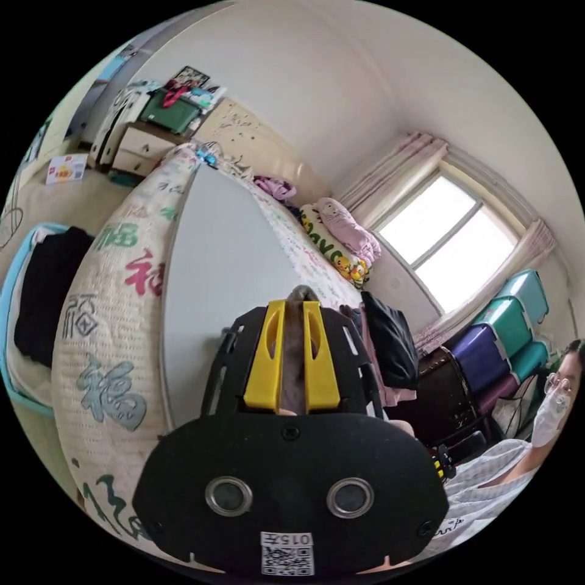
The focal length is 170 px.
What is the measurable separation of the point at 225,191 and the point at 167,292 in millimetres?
868

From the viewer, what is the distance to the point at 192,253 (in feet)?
1.13

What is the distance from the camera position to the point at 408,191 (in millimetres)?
1909

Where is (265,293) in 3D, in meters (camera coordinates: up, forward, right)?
(0.011, 0.443, -0.078)

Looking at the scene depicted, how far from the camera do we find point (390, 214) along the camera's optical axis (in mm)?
2163

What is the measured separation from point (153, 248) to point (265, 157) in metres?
2.19

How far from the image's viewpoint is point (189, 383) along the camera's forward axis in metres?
0.18

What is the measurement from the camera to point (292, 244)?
1.04 meters

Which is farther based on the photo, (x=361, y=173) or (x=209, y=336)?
(x=361, y=173)

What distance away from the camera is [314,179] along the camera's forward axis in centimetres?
223.6

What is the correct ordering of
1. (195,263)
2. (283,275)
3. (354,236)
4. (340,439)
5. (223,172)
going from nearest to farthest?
1. (340,439)
2. (195,263)
3. (283,275)
4. (223,172)
5. (354,236)

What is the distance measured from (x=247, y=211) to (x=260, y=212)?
0.20 meters

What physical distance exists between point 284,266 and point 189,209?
16.14 inches

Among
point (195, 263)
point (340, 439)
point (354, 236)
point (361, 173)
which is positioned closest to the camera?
point (340, 439)

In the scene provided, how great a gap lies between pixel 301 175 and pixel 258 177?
2.266 ft

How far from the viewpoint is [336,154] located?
2.03 meters

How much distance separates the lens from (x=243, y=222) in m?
0.68

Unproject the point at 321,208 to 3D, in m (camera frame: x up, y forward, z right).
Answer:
(1.046, 1.842, 0.311)

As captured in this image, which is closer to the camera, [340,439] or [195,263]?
[340,439]

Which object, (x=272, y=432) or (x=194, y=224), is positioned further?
(x=194, y=224)

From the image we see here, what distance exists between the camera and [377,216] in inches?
81.16

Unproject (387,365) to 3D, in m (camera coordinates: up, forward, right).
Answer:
(-0.251, 0.547, 0.340)

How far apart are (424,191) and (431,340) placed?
223.0cm
